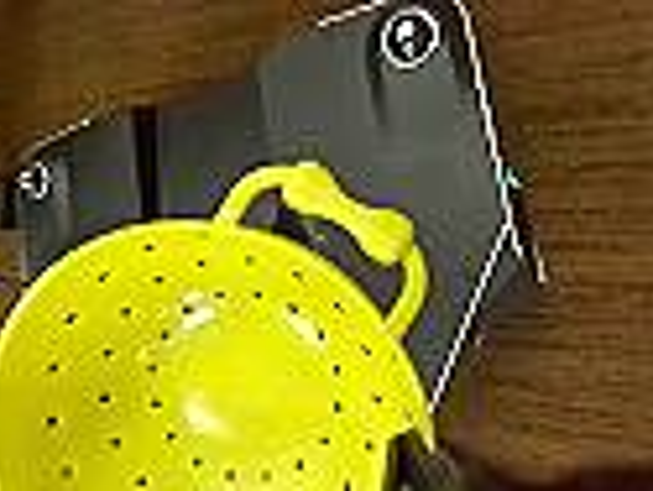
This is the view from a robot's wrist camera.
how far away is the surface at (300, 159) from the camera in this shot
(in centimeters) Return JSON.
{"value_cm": 50}

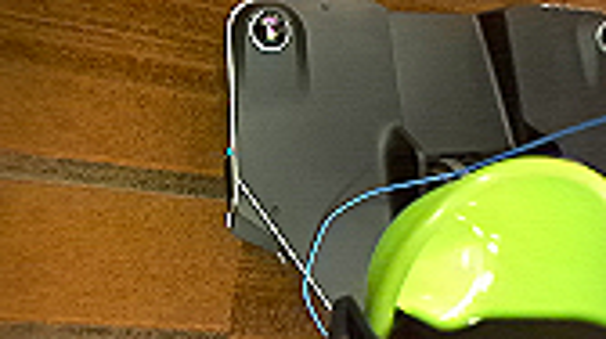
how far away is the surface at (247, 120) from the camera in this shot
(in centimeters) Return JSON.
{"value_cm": 42}

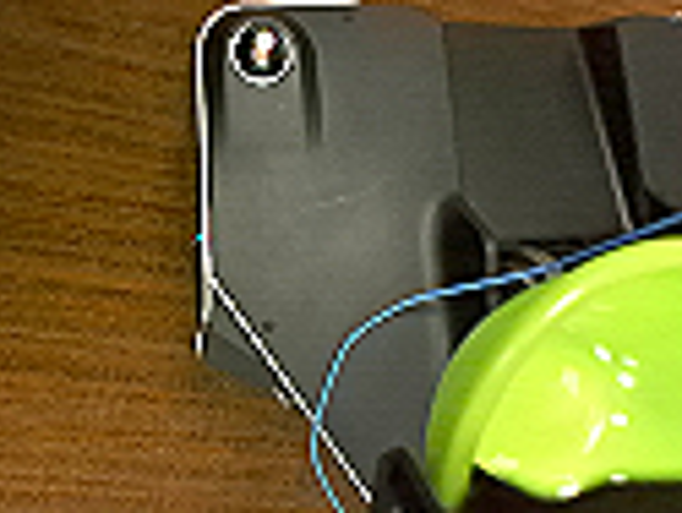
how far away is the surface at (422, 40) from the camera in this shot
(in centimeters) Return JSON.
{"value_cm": 47}

